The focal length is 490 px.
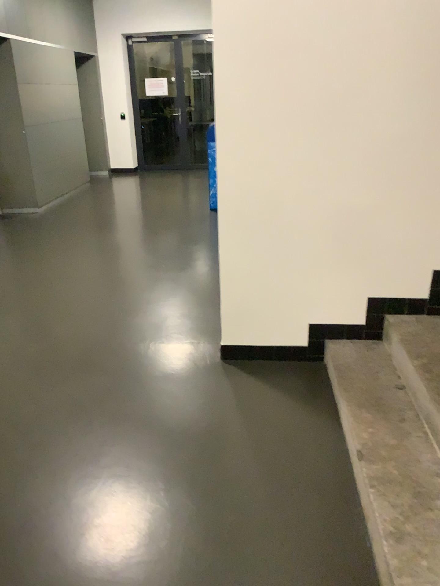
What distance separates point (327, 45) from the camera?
2143 mm

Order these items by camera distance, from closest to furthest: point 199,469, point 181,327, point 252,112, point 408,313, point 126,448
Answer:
point 199,469 < point 126,448 < point 252,112 < point 408,313 < point 181,327

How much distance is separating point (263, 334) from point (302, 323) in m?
0.22

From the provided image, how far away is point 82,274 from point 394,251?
8.65ft

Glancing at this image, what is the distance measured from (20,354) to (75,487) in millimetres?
1214

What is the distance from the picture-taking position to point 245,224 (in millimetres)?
2467

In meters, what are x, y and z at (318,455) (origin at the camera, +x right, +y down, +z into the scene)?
(0.42, 0.71, 2.04)

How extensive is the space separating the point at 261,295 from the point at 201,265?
182 centimetres

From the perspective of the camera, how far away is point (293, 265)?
2533 mm

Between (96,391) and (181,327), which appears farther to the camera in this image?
(181,327)

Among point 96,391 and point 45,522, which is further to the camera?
point 96,391

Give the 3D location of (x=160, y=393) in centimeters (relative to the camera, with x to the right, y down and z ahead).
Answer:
(-30, 55, 249)

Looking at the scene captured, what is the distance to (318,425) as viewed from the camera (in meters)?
2.21

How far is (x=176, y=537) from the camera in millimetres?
1691

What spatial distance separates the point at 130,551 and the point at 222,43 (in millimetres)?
2085

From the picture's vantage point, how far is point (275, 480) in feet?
6.29

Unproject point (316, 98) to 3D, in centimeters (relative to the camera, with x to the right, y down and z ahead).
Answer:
(44, -86, 223)

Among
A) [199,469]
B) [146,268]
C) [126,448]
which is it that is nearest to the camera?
[199,469]

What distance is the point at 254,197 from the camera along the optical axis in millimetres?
2416

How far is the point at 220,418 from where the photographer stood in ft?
7.49

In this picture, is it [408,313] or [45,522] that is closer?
[45,522]

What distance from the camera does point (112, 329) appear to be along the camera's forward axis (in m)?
3.20

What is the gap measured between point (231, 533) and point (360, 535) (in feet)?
1.43
